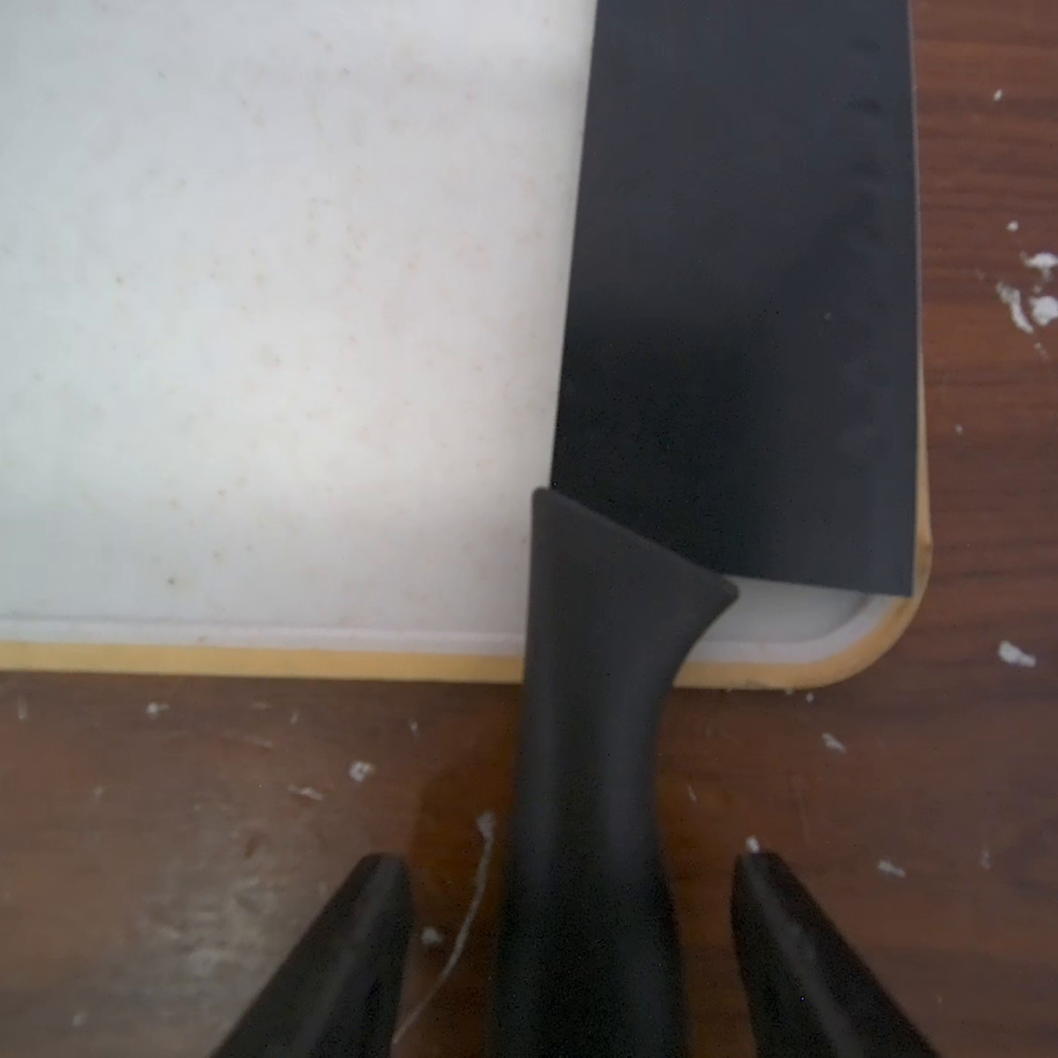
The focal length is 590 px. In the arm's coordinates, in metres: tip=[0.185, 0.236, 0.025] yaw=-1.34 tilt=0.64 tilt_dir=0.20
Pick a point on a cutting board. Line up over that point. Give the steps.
Cutting board: at (122, 280)
Where the gripper would land: (546, 867)
Offset right in the image ≈ -0.082 m
Offset up in the image ≈ 0.096 m
Image right, in the arm's axes = (cos(yaw), sin(yaw)) = (cos(-1.34), sin(-1.34)) = (0.229, -0.973)
Image up, in the arm's axes = (-sin(yaw), cos(yaw)) = (0.973, 0.229)
Move = offset right · image right + offset up · image up = -0.082 · (0.229, -0.973) + 0.096 · (0.973, 0.229) = (0.075, 0.102) m
Goal = tip + move = (0.185, 0.236) + (0.075, 0.102) = (0.260, 0.338) m
Distance to move = √(0.075² + 0.102²) = 0.127 m
Lined up before moving (within 0.02 m)? 0.127 ≥ 0.02, so no
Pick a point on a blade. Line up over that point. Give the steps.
Blade: at (740, 358)
Where the gripper would land: (546, 867)
Offset right in the image ≈ 0.037 m
Offset up in the image ≈ 0.084 m
Image right, in the arm's axes = (cos(yaw), sin(yaw)) = (cos(-1.34), sin(-1.34)) = (0.229, -0.973)
Image up, in the arm's axes = (-sin(yaw), cos(yaw)) = (0.973, 0.229)
Move = offset right · image right + offset up · image up = 0.037 · (0.229, -0.973) + 0.084 · (0.973, 0.229) = (0.090, -0.017) m
Goal = tip + move = (0.185, 0.236) + (0.090, -0.017) = (0.275, 0.219) m
Distance to move = √(0.090² + (-0.017)²) = 0.092 m
Lined up before moving (within 0.02 m)? 0.092 ≥ 0.02, so no
